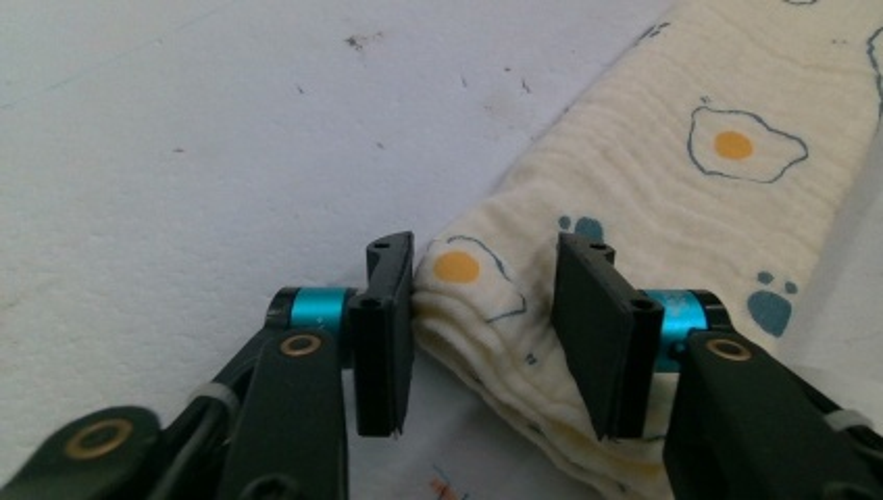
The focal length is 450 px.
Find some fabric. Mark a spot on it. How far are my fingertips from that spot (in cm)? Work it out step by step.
Where the fingertips would meet: pixel (480, 279), depth ~ 11.4 cm
Fabric: pixel (694, 165), depth ~ 12.0 cm
Forward = object depth - fingertip depth = 12.0 - 11.4 = 0.6 cm
Right of the fingertips ~ 5.8 cm
Down from the fingertips ~ -3.0 cm
Straight-line distance = sqrt(forward**2 + right**2 + down**2) = sqrt(0.6**2 + 5.8**2 + (-3.0)**2) = 6.6 cm
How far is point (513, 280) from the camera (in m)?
0.09
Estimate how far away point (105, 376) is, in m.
0.10
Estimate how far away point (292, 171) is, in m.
0.12
